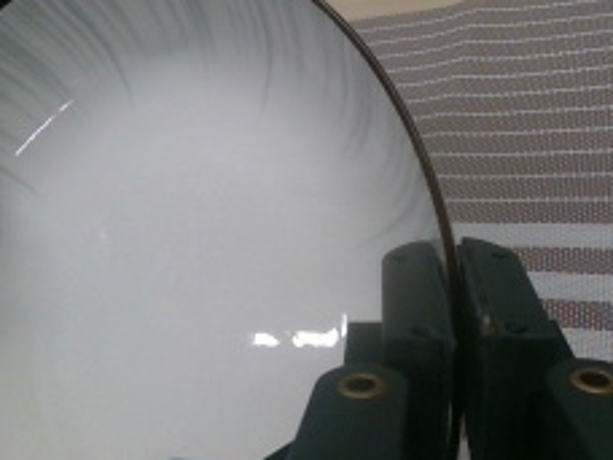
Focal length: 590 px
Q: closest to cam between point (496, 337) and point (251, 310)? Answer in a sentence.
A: Looking at point (496, 337) and point (251, 310), what sits nearer the lens is point (496, 337).
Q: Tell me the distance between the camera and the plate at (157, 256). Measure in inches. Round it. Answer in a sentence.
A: The estimated depth of the plate at (157, 256) from the camera is 7 inches.
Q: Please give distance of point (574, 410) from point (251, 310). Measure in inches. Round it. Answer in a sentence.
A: The real-world distance between point (574, 410) and point (251, 310) is approximately 5 inches.
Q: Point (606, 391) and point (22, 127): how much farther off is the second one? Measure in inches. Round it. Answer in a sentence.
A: In this image, point (22, 127) is behind point (606, 391) by roughly 5 inches.
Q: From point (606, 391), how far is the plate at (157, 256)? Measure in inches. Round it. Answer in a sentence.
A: The estimated distance from the plate at (157, 256) to point (606, 391) is 6 inches.
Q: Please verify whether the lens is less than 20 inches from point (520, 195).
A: yes
